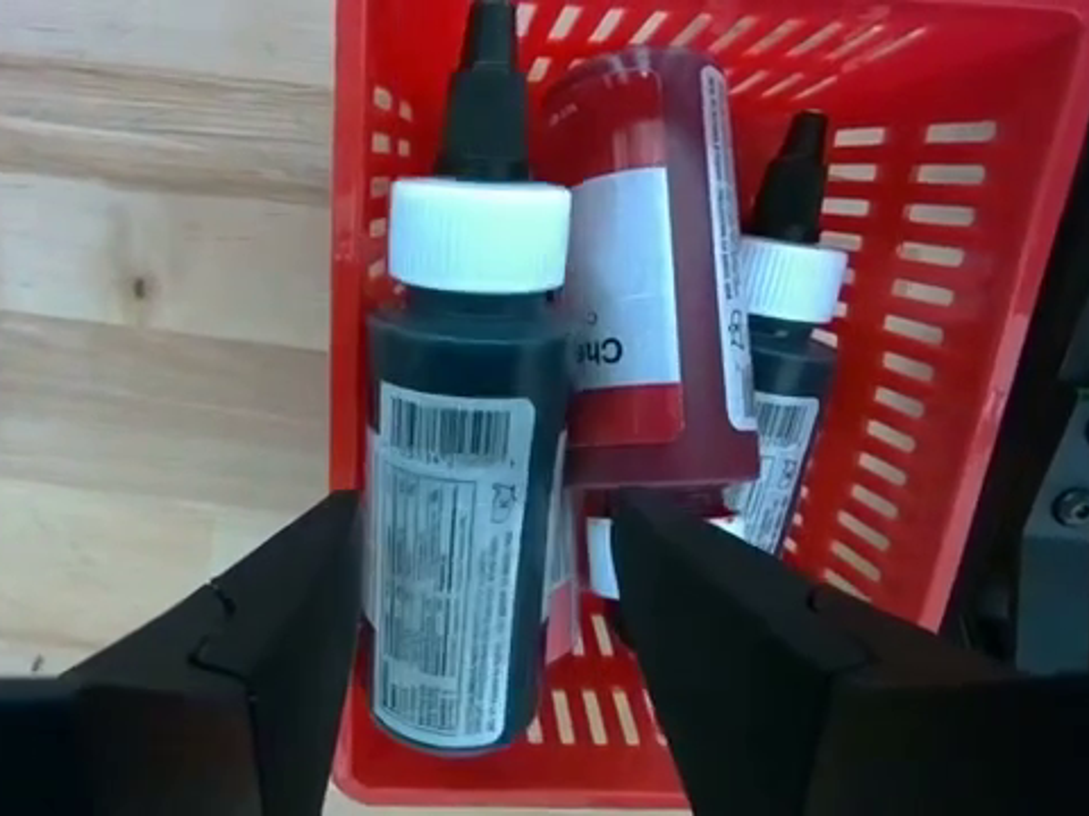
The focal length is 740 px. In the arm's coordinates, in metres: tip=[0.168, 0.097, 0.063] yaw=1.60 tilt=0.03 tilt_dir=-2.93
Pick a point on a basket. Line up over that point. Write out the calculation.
Basket: at (949, 80)
Going straight down, the gripper lands at: (504, 508)
Gap right in the image ~ 0.078 m
Gap up in the image ~ 0.065 m
Image right, in the arm's axes = (cos(yaw), sin(yaw)) = (cos(1.60), sin(1.60)) = (-0.029, 1.000)
Image up, in the arm's axes = (-sin(yaw), cos(yaw)) = (-1.000, -0.029)
Move = gap right * image right + gap up * image up = 0.078 * (-0.029, 1.000) + 0.065 * (-1.000, -0.029) = (-0.067, 0.076) m
Goal = tip + move = (0.168, 0.097) + (-0.067, 0.076) = (0.101, 0.173) m
Length of the move = sqrt((-0.067)**2 + 0.076**2) = 0.101 m
Lined up to begin with (within 0.02 m)? 0.101 >= 0.02, so no
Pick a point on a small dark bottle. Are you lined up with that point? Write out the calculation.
Small dark bottle: at (470, 343)
Going straight down, the gripper lands at: (504, 508)
Gap right in the image ~ -0.006 m
Gap up in the image ~ 0.026 m
Image right, in the arm's axes = (cos(yaw), sin(yaw)) = (cos(1.60), sin(1.60)) = (-0.029, 1.000)
Image up, in the arm's axes = (-sin(yaw), cos(yaw)) = (-1.000, -0.029)
Move = gap right * image right + gap up * image up = -0.006 * (-0.029, 1.000) + 0.026 * (-1.000, -0.029) = (-0.026, -0.007) m
Goal = tip + move = (0.168, 0.097) + (-0.026, -0.007) = (0.142, 0.090) m
Length of the move = sqrt((-0.026)**2 + (-0.007)**2) = 0.027 m
Lined up (within 0.02 m)? 0.027 >= 0.02, so no
